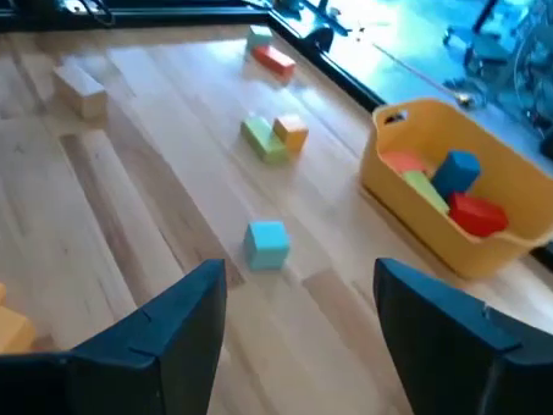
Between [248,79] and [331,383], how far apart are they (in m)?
0.418

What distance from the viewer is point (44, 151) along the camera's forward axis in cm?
37.0

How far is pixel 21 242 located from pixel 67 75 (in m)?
0.204

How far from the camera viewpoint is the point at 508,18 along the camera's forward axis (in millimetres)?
3328

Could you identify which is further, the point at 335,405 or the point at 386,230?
the point at 386,230

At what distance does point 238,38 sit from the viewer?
2.112ft

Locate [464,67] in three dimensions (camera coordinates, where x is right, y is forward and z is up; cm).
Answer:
(142.2, 301.9, 105.8)

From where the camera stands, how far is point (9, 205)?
1.053 ft

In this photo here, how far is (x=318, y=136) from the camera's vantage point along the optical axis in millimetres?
508

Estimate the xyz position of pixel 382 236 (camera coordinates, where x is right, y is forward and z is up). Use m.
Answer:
(0.109, 0.412, -0.030)

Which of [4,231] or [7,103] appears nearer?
[4,231]

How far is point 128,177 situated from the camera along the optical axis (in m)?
0.377

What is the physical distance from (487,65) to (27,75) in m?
3.353

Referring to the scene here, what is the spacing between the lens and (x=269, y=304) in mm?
323

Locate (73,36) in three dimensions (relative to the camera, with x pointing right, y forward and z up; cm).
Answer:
(-27.2, 52.1, 23.0)

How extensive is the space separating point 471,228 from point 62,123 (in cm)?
44.7

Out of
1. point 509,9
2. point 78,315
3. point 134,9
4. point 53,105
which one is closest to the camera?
point 78,315

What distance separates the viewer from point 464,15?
3767mm

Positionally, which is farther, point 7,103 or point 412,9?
point 412,9

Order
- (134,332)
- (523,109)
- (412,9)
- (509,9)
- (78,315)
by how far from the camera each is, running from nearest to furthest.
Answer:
(134,332), (78,315), (523,109), (509,9), (412,9)

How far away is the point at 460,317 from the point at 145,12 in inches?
25.32

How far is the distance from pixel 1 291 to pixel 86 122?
0.211 m

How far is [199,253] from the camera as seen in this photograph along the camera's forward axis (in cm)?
33.9
